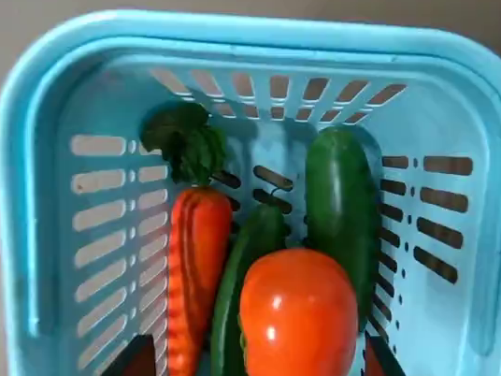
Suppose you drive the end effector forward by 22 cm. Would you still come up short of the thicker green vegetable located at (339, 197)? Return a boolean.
False

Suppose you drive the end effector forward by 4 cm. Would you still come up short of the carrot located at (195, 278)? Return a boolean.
True

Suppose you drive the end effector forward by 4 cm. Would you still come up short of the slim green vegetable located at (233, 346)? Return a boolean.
True

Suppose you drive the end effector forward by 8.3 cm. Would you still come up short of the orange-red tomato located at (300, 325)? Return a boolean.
False

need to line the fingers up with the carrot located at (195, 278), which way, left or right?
From what I can see, left.

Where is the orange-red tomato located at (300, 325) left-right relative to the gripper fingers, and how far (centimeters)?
1.8 cm right.

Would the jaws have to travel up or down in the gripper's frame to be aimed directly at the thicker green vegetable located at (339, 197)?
Go up.

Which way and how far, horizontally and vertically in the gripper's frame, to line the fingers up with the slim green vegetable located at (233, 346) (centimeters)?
You'd move 2.7 cm left and 5.2 cm down.

